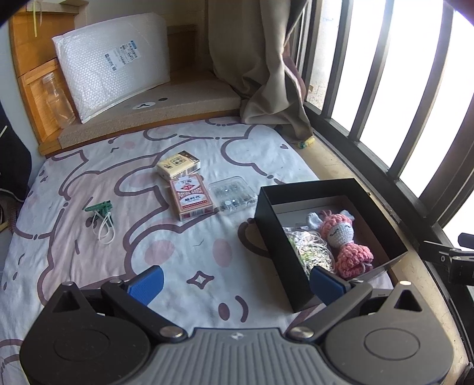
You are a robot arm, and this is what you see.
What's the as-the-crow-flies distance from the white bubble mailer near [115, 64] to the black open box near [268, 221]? 67 centimetres.
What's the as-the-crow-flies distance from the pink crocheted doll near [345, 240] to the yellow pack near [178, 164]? 33 centimetres.
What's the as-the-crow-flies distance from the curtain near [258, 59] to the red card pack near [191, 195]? 48 centimetres.
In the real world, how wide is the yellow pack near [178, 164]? 8 centimetres.
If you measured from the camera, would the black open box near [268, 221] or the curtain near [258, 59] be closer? The black open box.
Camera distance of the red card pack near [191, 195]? 37 centimetres.
